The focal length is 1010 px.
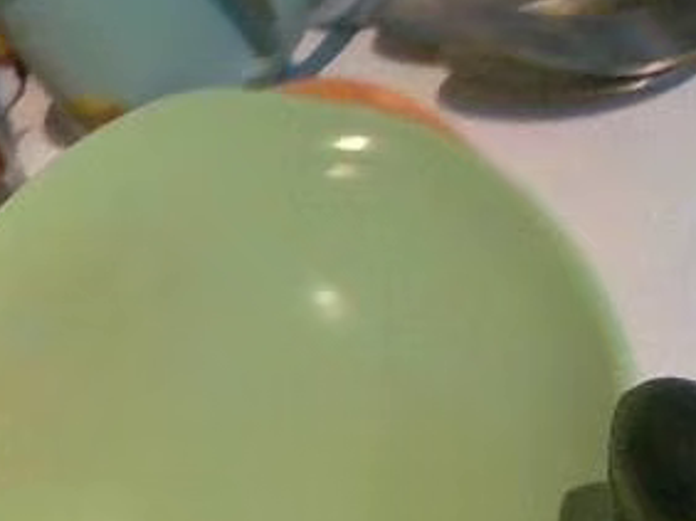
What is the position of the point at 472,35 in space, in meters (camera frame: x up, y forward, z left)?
(0.056, 0.264, -0.030)

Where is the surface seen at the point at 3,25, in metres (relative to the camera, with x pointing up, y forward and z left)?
(0.070, 0.293, 0.102)

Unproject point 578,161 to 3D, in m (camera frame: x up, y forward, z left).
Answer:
(0.022, 0.238, -0.051)

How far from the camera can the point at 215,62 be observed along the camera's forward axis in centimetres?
31.2

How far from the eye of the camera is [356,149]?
0.233m

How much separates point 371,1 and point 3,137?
0.150m

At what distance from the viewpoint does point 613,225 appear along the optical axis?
219mm

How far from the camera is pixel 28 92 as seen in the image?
431 millimetres

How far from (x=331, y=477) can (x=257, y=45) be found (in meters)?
0.157

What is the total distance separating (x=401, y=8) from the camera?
0.964 feet

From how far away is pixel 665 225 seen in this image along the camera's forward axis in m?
0.214

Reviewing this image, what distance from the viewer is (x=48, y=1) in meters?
0.282

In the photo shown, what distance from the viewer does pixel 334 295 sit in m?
0.214

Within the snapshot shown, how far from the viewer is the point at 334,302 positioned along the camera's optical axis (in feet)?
0.698
